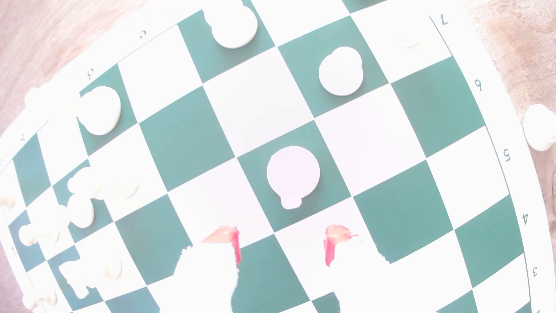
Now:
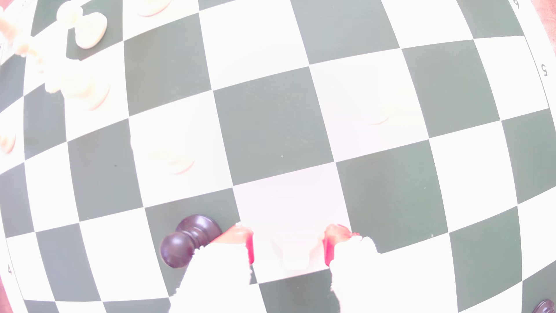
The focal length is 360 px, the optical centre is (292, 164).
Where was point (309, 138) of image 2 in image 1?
[288, 289]
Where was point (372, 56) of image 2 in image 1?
[327, 213]
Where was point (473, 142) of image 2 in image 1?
[426, 258]
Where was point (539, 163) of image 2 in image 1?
[495, 250]
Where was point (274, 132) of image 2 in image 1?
[261, 289]
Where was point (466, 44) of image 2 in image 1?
[417, 168]
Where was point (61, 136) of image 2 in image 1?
[98, 298]
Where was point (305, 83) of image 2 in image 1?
[275, 249]
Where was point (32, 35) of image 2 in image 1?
[27, 203]
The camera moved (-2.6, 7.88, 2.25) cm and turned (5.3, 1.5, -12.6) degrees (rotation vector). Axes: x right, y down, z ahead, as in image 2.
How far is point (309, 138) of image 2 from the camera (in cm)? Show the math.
Same point in image 1: (288, 289)
Lens distortion: too large to triangulate
Depth ≈ 12.8 cm
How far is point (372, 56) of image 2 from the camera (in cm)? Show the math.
Same point in image 1: (327, 213)
Lens distortion: too large to triangulate
Depth ≈ 12.9 cm
